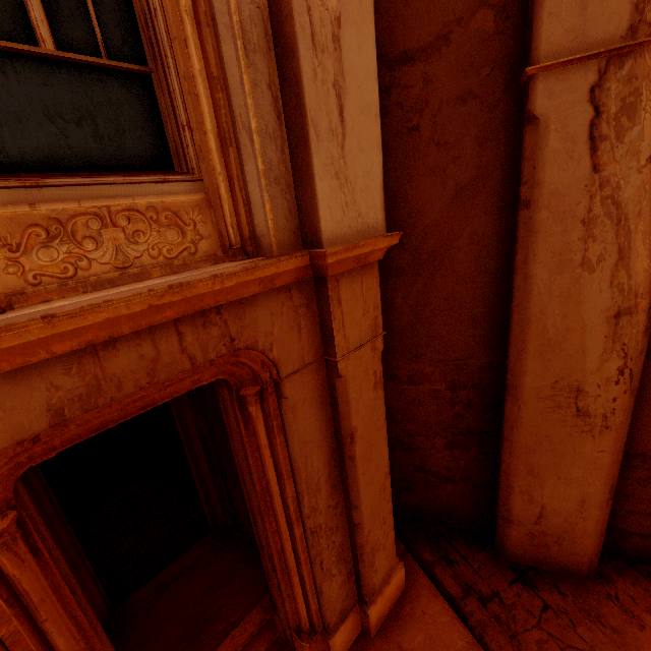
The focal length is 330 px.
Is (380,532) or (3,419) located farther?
(380,532)

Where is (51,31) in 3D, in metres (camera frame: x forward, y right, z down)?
(1.66, -1.40, -1.51)

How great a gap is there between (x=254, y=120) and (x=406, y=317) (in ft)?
9.30

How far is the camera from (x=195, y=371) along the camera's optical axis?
215 cm

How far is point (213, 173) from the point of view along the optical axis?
7.07ft

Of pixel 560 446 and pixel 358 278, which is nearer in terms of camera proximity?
pixel 358 278

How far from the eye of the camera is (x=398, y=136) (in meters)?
3.47

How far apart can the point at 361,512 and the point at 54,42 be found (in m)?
4.20

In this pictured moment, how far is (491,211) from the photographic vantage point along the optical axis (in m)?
3.43

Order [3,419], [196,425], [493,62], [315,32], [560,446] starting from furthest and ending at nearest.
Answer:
[196,425] → [560,446] → [493,62] → [315,32] → [3,419]

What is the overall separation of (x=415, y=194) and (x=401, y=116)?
789 mm

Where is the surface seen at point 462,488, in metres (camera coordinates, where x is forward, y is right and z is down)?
(4.80, 2.02, 2.41)

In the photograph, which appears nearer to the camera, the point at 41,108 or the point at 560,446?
the point at 41,108

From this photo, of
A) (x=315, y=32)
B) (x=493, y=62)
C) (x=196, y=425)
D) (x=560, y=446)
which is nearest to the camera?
(x=315, y=32)

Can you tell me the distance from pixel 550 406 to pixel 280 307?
3.23m

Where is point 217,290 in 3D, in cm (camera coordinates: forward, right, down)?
(194, -64, -21)

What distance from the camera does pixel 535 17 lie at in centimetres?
258

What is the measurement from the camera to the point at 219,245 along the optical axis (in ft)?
7.44

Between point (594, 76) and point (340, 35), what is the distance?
207cm

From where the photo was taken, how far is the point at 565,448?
3.71 meters

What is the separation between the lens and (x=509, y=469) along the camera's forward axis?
4.07 meters

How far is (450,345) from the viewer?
409 cm

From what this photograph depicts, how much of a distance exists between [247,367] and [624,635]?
5211mm
